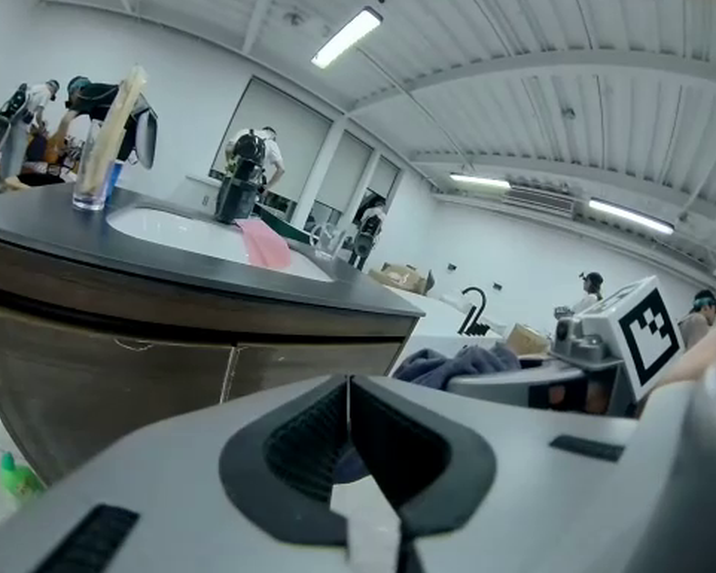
How far is the spot at pixel (x=539, y=173) from the spot at pixel (x=466, y=222) in centimetres? Roughly is fine. Write numbers in words. -> Two hundred eleven centimetres
How far is the spot at pixel (x=456, y=152) from the spot at pixel (x=530, y=338) in centimetres? Roughly is fine. Write numbers in words. -> Three hundred thirty-one centimetres
How far is the spot at pixel (x=490, y=435) from the spot at pixel (x=319, y=110) in centimetres? Roughly is fine. Write numbers in words. -> Four hundred thirty-five centimetres
Which is further off, the spot at pixel (x=490, y=435) or the spot at pixel (x=530, y=338)? -> The spot at pixel (x=530, y=338)
whats closer to the camera the spot at pixel (x=456, y=152) or the spot at pixel (x=539, y=173) -> The spot at pixel (x=539, y=173)
Need to know if the spot at pixel (x=466, y=222) is further from the camera than the spot at pixel (x=232, y=85). (Y/N) -> Y
The spot at pixel (x=319, y=110) — depth in centimetres? Roughly is fine. Write numbers in words. -> Three hundred thirteen centimetres
